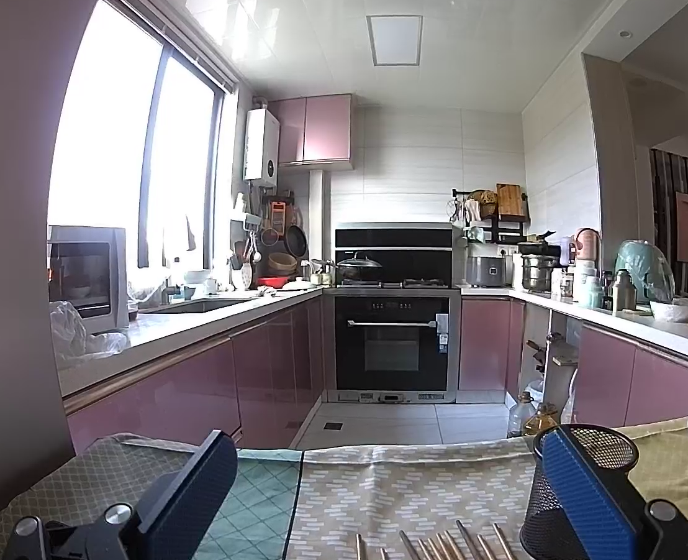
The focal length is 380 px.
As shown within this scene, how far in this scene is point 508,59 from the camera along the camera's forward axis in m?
1.98

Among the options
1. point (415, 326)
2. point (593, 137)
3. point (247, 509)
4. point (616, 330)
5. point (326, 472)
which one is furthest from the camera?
point (415, 326)

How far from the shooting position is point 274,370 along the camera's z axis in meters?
1.59

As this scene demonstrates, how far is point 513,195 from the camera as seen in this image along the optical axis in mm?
2815

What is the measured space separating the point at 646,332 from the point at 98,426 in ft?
4.34

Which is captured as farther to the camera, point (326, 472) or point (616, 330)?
point (616, 330)

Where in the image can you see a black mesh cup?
(549,525)

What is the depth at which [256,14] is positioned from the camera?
65.51 inches

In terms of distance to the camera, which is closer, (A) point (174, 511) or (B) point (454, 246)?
(A) point (174, 511)

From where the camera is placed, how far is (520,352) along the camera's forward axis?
2176 mm

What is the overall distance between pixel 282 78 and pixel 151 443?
2.64m

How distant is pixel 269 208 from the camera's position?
2899mm

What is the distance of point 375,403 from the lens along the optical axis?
252.6 cm

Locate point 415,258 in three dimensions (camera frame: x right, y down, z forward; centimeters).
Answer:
(53.8, -16.8, 286.1)

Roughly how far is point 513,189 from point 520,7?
5.365 ft

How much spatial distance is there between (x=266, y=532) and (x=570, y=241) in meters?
2.11

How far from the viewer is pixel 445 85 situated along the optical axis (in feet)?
8.21

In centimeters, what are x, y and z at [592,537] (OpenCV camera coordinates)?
(5.8, 6.1, 6.1)
